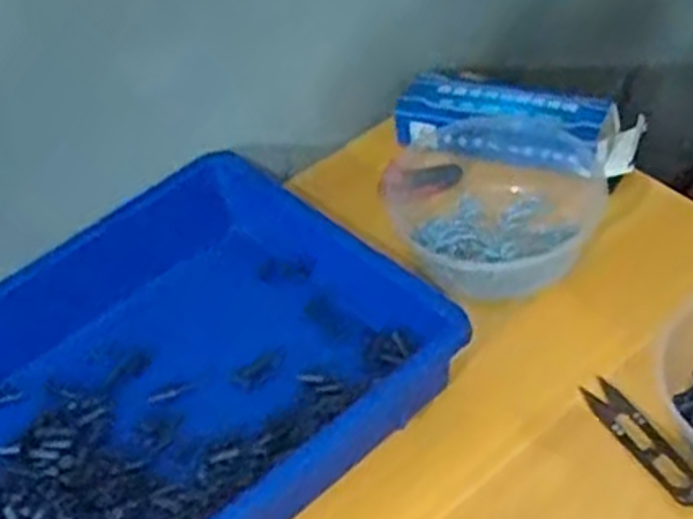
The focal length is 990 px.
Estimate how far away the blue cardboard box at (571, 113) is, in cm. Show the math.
Endpoints: (395, 102), (640, 142)
True size ≈ 18.2 cm
Apparent size = sqrt((640 - 395)^2 + (142 - 102)^2) = 248 px
Distance from the camera = focal length * true size / apparent size = 990 * 18.2 / 248 = 72.7 cm
